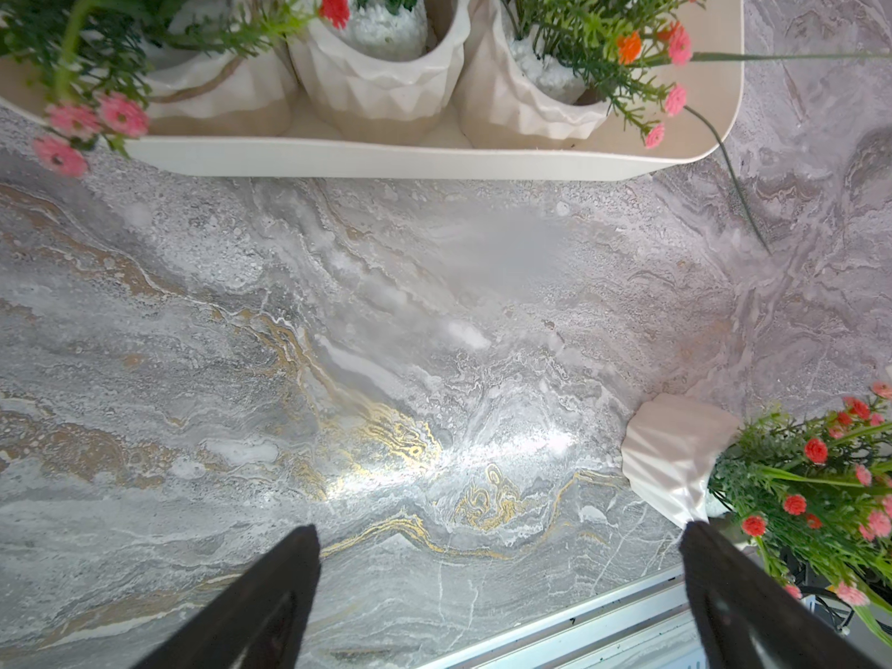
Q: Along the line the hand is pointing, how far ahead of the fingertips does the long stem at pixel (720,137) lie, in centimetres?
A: 19.1 cm from the fingertips.
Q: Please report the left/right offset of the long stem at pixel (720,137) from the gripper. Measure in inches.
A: Just about 5.2 in right.
